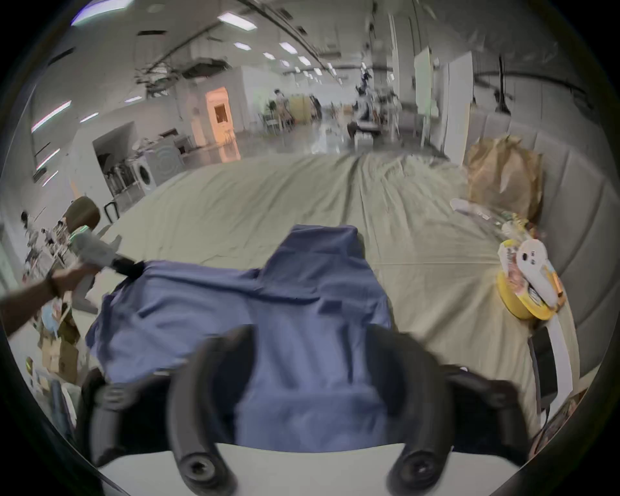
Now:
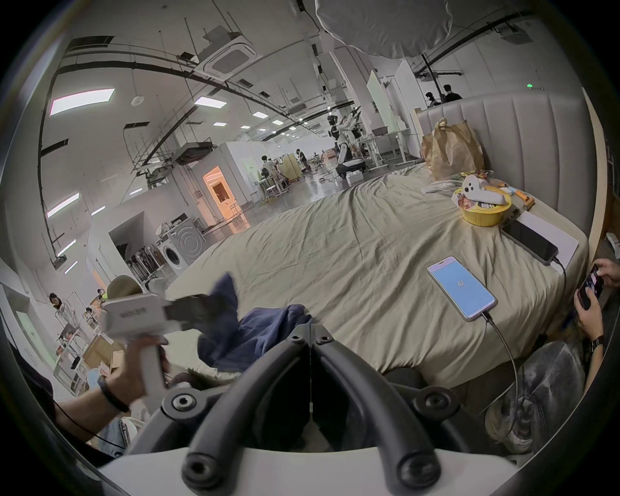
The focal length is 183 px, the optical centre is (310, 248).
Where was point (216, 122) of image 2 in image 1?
[239, 43]
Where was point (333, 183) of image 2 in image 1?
[339, 138]
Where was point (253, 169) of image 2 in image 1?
[260, 99]
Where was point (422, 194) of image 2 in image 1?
[450, 209]
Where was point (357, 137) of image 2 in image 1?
[382, 103]
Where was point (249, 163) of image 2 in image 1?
[258, 92]
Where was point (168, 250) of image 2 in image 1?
[141, 168]
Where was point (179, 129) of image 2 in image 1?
[195, 42]
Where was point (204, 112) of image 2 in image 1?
[229, 30]
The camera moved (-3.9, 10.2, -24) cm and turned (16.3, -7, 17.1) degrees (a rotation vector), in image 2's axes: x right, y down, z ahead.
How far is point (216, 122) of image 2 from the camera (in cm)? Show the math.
Match in image 1: (239, 43)
Lens distortion: too large to triangulate
Estimated depth ≈ 592.0 cm
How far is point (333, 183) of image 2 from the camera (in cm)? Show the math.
Match in image 1: (339, 138)
Lens distortion: too large to triangulate
Estimated depth ≈ 435.9 cm
